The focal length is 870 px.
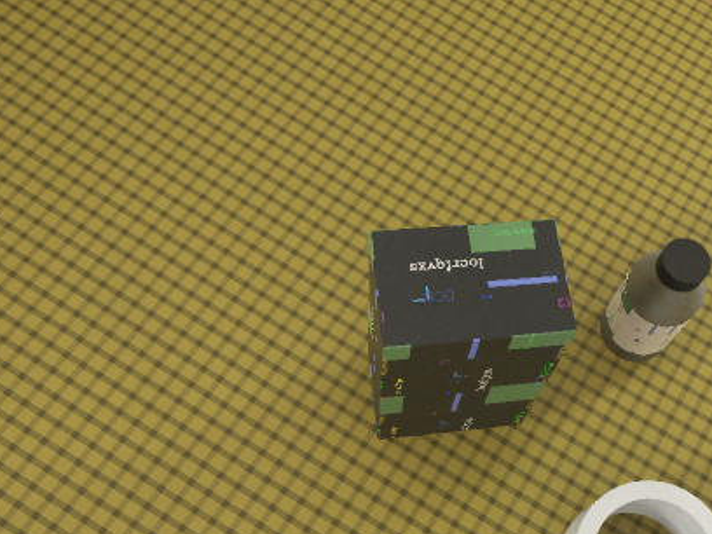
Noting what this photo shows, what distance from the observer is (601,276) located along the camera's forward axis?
2.016ft

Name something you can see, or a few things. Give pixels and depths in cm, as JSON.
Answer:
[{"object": "bottle", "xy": [657, 301], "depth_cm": 51.3}, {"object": "box", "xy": [465, 323], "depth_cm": 41.8}]

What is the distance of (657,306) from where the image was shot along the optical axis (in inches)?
20.25

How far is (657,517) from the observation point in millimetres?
531

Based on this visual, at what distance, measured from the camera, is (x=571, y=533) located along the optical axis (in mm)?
509

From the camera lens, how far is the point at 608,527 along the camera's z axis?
0.536 m

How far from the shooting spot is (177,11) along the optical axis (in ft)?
2.340

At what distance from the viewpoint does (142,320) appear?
60.2 cm

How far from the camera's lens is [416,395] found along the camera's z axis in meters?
0.484

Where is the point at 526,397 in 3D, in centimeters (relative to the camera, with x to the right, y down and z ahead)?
(10.1, 7.8, 50.9)

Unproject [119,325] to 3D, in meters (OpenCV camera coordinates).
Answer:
(-0.151, 0.040, 0.601)
